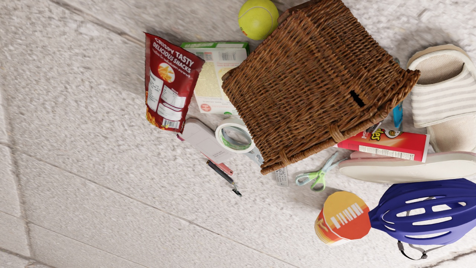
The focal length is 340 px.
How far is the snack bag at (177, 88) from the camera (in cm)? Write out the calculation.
Edge pixels: (172, 43), (172, 131)
Physical span parallel to the image plane ≈ 17.9 cm
Span in pixels = 131 - 43 = 88 px
Depth = focal length · physical span / span in pixels = 340 · 17.9 / 88 = 69.2 cm
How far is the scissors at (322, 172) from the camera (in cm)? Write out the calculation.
Edge pixels: (300, 185), (346, 158)
Physical span parallel to the image plane ≈ 13.0 cm
Span in pixels = √((346 - 300)² + (185 - 158)²) = 53 px
Depth = focal length · physical span / span in pixels = 340 · 13.0 / 53 = 83.4 cm
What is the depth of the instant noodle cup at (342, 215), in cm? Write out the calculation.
Edge pixels: (314, 224), (370, 224)
Physical span parallel to the image plane ≈ 14.8 cm
Span in pixels = 370 - 314 = 56 px
Depth = focal length · physical span / span in pixels = 340 · 14.8 / 56 = 89.9 cm
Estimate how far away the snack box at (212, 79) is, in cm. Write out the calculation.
Edge pixels: (215, 41), (215, 114)
Physical span parallel to the image plane ≈ 14.4 cm
Span in pixels = 114 - 41 = 73 px
Depth = focal length · physical span / span in pixels = 340 · 14.4 / 73 = 67.1 cm
